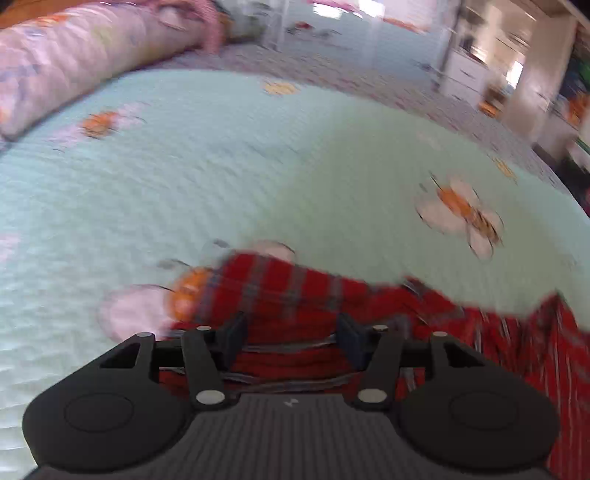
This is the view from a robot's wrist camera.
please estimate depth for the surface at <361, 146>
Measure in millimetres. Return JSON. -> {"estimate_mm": 397}
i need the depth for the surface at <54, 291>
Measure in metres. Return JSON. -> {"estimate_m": 0.158}
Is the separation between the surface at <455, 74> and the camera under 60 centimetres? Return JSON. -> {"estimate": false}
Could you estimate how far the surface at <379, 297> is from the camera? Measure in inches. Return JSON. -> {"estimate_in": 7.4}
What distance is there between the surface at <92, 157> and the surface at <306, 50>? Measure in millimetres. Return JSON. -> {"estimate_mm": 1901}
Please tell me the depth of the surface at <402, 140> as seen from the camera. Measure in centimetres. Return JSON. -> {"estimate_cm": 45.5}
